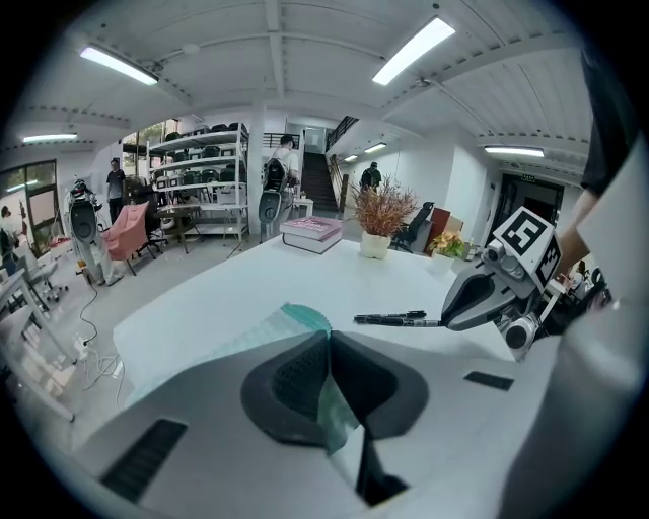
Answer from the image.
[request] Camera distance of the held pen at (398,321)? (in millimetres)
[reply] 245 mm
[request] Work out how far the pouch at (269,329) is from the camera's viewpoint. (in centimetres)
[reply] 19.6 cm
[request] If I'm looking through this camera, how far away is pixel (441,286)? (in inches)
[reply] 15.0 in
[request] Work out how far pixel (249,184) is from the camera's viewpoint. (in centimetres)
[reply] 252.5 cm
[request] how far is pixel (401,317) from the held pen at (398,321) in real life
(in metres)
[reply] 0.013 m
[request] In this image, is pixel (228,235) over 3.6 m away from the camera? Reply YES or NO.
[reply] NO
